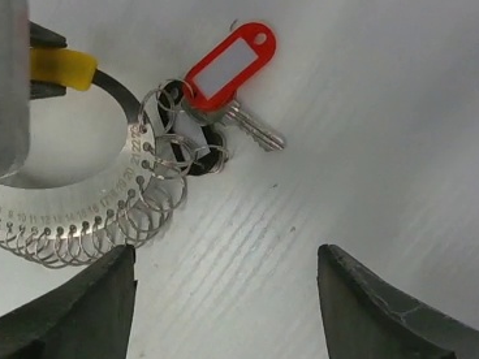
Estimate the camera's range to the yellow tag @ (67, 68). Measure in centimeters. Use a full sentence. The yellow tag @ (67, 68) has a depth from the camera of 22.6 centimeters.
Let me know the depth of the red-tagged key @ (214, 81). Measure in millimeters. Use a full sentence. The camera sees the red-tagged key @ (214, 81) at a depth of 233 millimeters.
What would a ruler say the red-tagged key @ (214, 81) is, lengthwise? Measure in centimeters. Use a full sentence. Lengthwise, the red-tagged key @ (214, 81) comes in at around 4.9 centimeters.
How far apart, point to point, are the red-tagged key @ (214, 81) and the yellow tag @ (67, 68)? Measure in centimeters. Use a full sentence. Between the red-tagged key @ (214, 81) and the yellow tag @ (67, 68), the distance is 6.6 centimeters.
